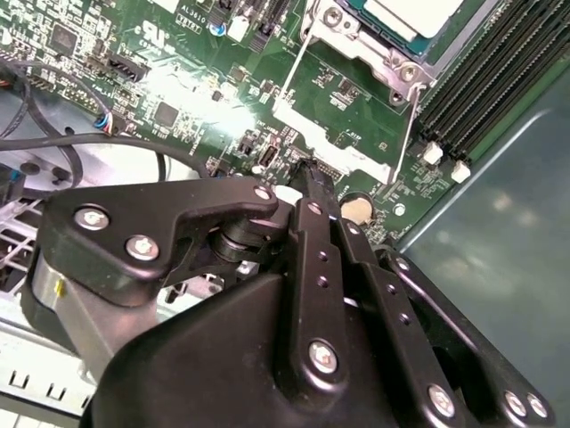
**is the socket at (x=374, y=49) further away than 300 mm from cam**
no

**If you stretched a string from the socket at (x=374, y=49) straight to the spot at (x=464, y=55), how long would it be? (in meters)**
0.047 m

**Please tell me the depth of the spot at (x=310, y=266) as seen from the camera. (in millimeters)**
89 mm

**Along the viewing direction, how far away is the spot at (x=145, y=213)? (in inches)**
3.2 in

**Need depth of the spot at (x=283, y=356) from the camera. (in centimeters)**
6.5 cm

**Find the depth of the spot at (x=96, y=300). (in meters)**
0.070 m

